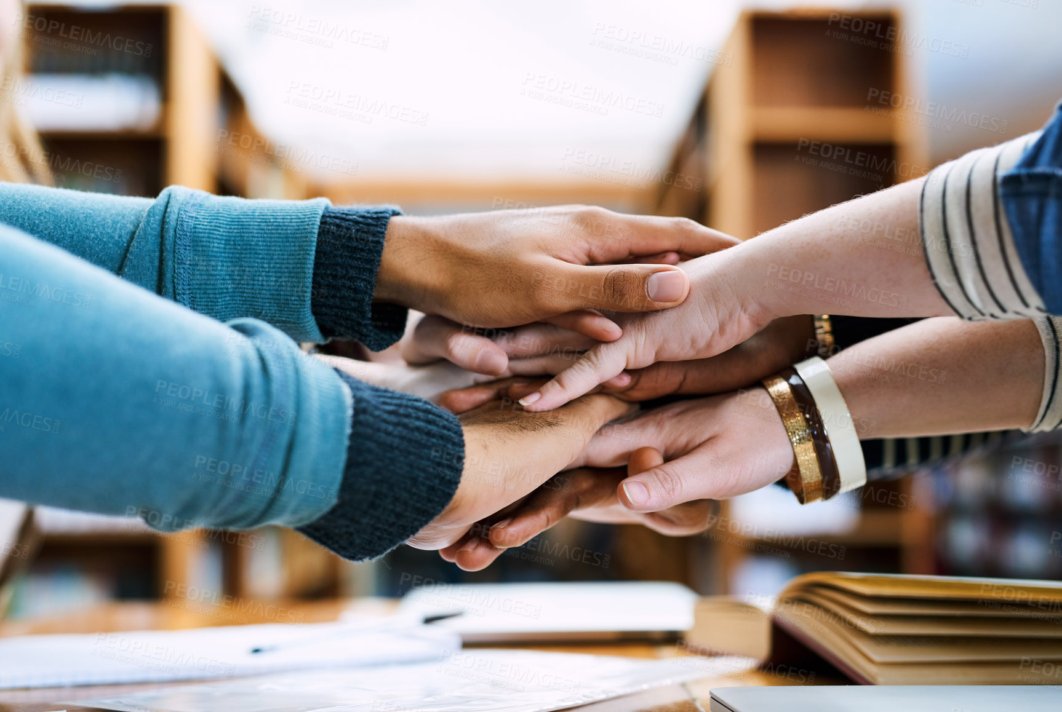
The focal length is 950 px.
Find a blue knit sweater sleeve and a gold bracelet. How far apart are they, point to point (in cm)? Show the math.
Blue knit sweater sleeve: pixel (354, 277), depth ~ 52.6 cm
Gold bracelet: pixel (798, 441), depth ~ 54.0 cm
Offset across the image ~ 26.7 cm
Depth offset = 54.0 - 52.6 = 1.4 cm
Total distance = sqrt(offset across the image**2 + depth offset**2) = sqrt(26.7**2 + 1.4**2) = 26.7 cm
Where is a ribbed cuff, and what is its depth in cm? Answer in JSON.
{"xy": [390, 472], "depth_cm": 37.5}
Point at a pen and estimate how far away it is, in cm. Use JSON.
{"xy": [352, 630], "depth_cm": 60.4}
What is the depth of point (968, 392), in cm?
53.2
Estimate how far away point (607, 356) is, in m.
0.531
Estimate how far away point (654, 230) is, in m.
0.571
